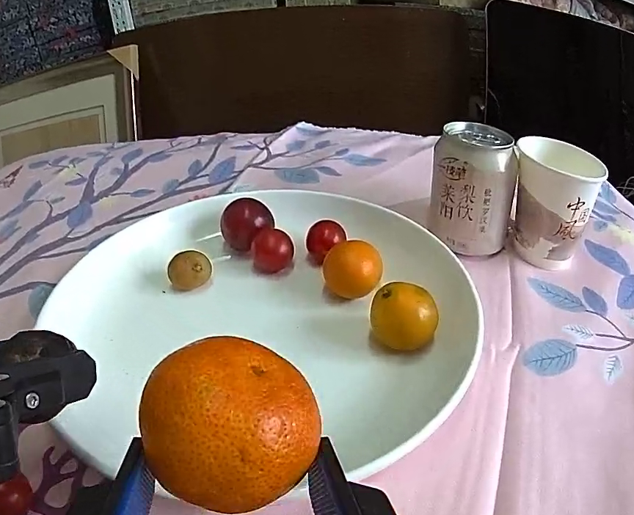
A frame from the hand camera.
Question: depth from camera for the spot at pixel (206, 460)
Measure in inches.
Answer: 3in

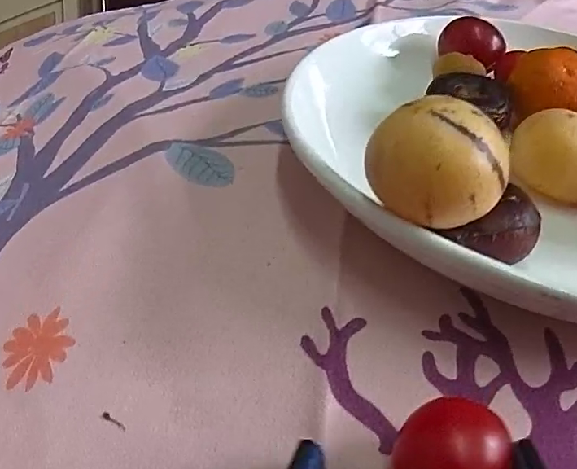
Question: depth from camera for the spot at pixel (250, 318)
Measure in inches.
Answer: 6in

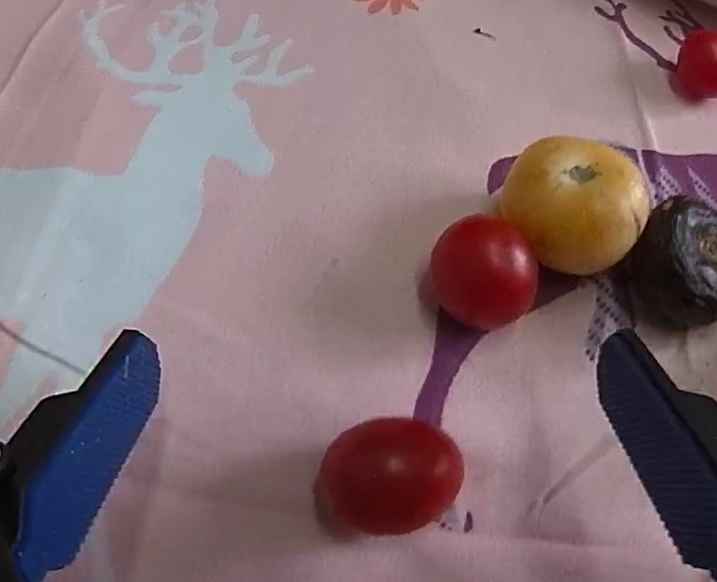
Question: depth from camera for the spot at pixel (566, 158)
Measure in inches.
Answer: 6in

